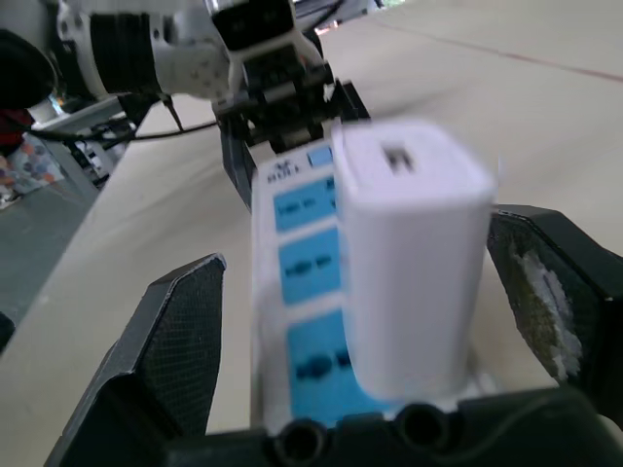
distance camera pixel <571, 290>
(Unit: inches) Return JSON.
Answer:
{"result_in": 2.5}
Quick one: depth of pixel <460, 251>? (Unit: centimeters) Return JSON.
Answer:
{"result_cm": 6.7}
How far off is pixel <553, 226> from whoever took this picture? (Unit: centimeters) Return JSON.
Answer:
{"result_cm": 7.1}
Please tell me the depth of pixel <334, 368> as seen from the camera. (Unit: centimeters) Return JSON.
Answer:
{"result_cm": 8.4}
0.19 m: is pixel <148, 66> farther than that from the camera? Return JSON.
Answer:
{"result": true}
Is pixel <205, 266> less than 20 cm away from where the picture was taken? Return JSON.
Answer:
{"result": true}
